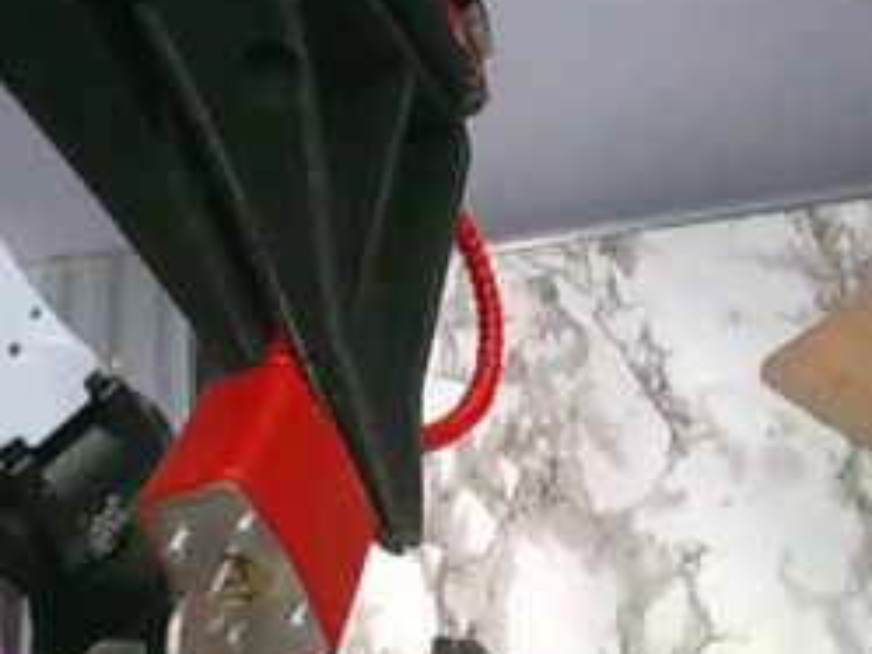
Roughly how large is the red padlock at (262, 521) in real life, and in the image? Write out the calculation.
Actual size ≈ 3.9 cm
Edge pixels: (196, 410), (337, 648)
Size in the image = √((337 − 196)² + (648 − 410)²) = 277 px
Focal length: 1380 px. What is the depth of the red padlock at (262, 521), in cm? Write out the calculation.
Distance = focal length × actual size ÷ size in the image = 1380 × 3.9 ÷ 277 = 19.4 cm
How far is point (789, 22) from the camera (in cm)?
80.0
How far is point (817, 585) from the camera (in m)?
0.650
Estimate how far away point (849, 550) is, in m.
0.662
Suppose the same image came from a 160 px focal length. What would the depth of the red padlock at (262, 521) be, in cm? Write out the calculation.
Distance = focal length × actual size ÷ size in the image = 160 × 3.9 ÷ 277 = 2.3 cm
